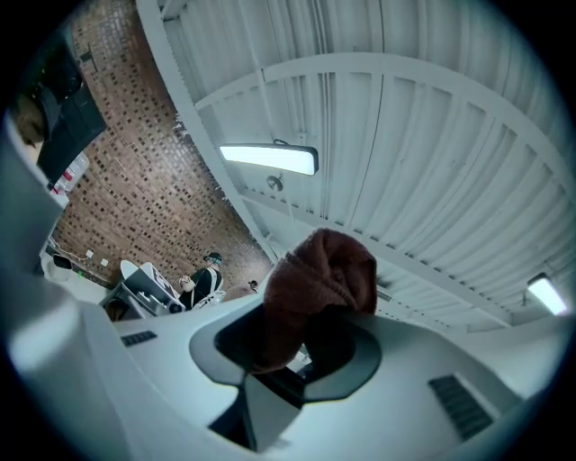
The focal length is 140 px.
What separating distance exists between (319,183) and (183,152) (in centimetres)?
177.3

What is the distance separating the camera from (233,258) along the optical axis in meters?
3.027

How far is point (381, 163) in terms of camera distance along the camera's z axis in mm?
854

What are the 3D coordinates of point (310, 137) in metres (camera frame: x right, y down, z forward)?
(0.208, -0.791, 1.048)

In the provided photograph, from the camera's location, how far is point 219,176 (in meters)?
1.978

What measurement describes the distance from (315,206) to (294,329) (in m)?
1.761

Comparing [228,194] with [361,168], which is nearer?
[361,168]

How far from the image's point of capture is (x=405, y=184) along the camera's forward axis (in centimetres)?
83.3

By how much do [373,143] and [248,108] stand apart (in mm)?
1226

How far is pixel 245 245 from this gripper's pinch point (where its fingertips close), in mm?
3268

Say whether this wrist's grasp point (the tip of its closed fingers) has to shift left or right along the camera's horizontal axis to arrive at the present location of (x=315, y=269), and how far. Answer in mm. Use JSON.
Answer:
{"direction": "right", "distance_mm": 22}

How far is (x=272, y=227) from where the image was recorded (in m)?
3.145

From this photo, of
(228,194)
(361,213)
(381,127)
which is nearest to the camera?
(381,127)

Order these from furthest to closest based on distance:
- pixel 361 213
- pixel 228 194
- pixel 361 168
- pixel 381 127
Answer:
pixel 228 194
pixel 361 213
pixel 361 168
pixel 381 127

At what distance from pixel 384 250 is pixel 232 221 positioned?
2556mm

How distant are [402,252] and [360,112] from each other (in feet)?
5.010

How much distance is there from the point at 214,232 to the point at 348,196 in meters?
2.247

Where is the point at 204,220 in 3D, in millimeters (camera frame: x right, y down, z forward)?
(-1372, -142, 2085)

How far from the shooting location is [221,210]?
2.294 m

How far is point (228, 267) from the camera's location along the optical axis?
299.1 cm

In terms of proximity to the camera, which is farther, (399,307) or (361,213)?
(399,307)

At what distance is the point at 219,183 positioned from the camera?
2028 mm

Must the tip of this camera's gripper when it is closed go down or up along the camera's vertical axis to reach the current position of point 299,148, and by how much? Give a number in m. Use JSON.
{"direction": "up", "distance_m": 0.549}

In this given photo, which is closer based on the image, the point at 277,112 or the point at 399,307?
the point at 277,112

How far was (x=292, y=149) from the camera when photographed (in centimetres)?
79.1

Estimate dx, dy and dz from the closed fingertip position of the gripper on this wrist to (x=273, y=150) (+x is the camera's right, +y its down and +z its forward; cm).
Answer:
(-9.0, -60.3, 78.1)

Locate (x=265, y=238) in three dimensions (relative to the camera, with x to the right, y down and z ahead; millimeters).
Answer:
(-550, 250, 3547)
